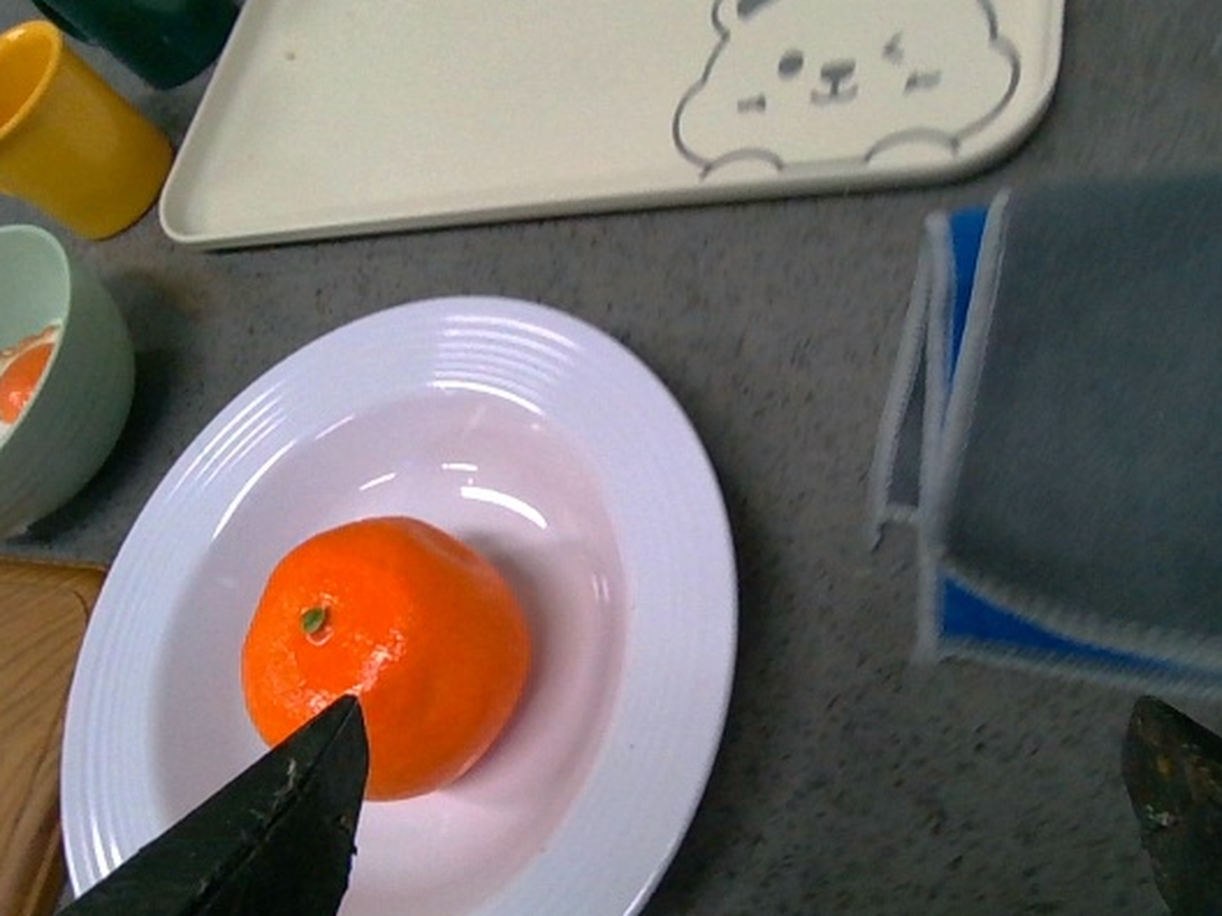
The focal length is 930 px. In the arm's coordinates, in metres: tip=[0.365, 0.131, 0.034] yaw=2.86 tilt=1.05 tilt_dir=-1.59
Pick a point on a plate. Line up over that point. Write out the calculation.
Plate: pixel (662, 576)
Where the gripper would land: (924, 861)
Gap right in the picture ≈ -0.051 m
Gap up in the picture ≈ 0.065 m
Picture right, in the arm's axes = (cos(yaw), sin(yaw)) = (cos(2.86), sin(2.86)) = (-0.961, 0.278)
Picture up, in the arm's axes = (-sin(yaw), cos(yaw)) = (-0.278, -0.961)
Move = gap right × picture right + gap up × picture up = -0.051 × (-0.961, 0.278) + 0.065 × (-0.278, -0.961) = (0.031, -0.077) m
Goal = tip + move = (0.365, 0.131) + (0.031, -0.077) = (0.396, 0.054) m
Distance to move = √(0.031² + (-0.077)²) = 0.083 m
Lined up already (within 0.02 m)? 0.083 ≥ 0.02, so no
